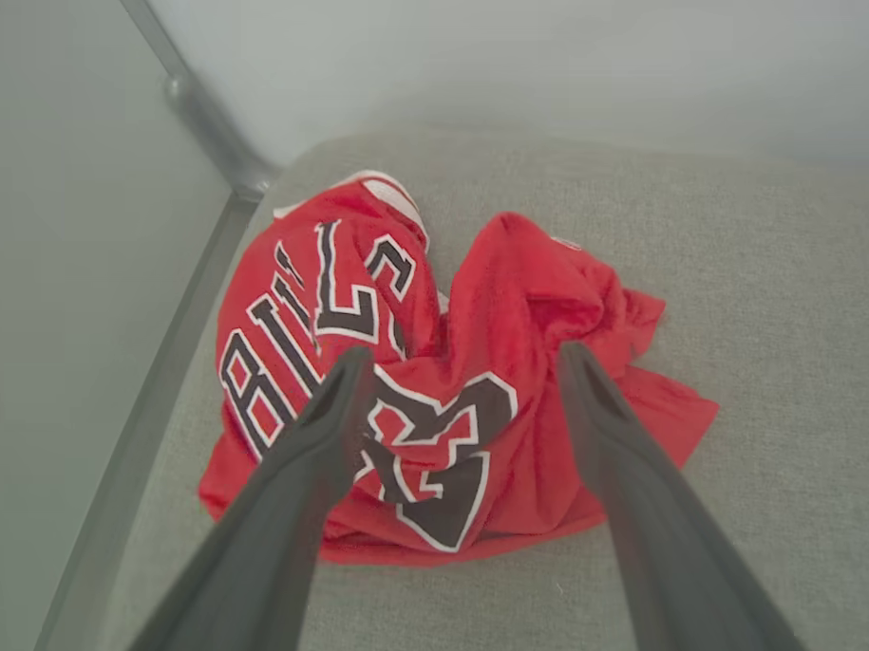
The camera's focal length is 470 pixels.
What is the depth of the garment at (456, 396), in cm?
21.1
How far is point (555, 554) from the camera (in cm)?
21.5
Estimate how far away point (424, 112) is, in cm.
52.0
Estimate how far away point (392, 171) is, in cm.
34.9
